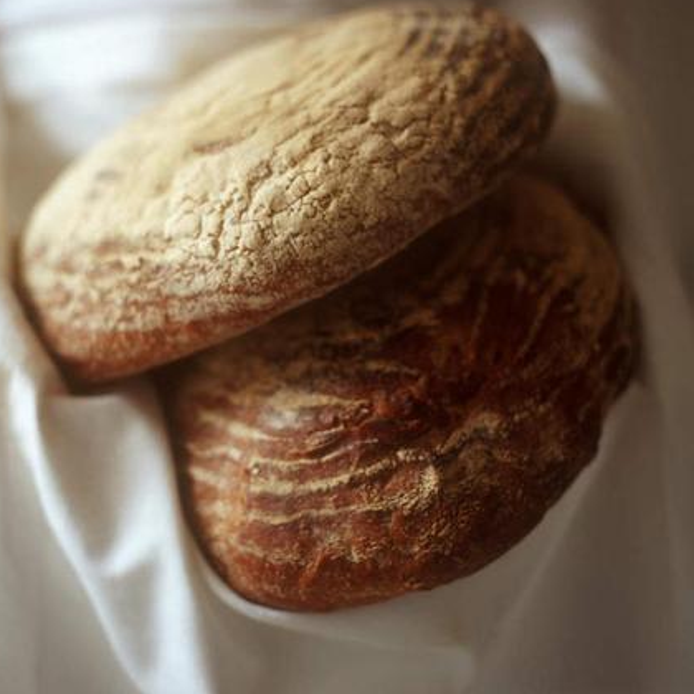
Prompt: What's the physical length of the dark crusty loaf at (278, 182) in cm?
Response: Approximately 24.0 centimetres.

Prompt: If I'm looking through this camera, how far away is the dark crusty loaf at (278, 182) in cm?
Response: About 55.4 centimetres from the camera.

